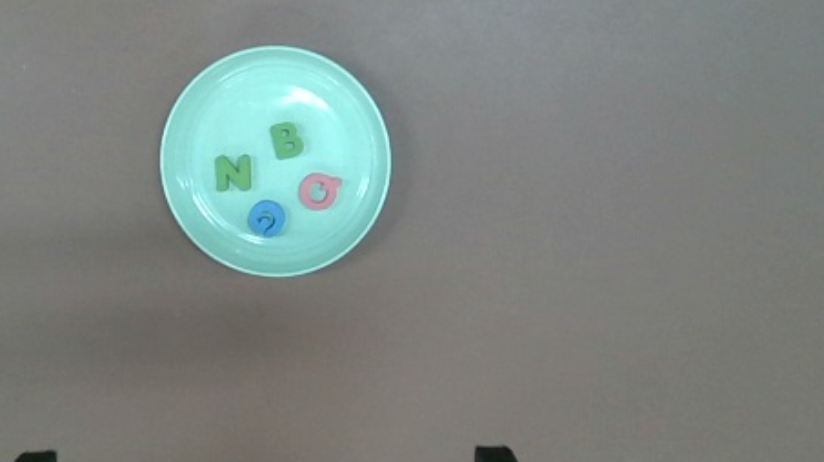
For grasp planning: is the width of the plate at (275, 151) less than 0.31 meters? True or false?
true
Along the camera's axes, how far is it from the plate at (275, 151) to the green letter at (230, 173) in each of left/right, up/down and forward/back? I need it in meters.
left 0.040, down 0.019 and forward 0.002
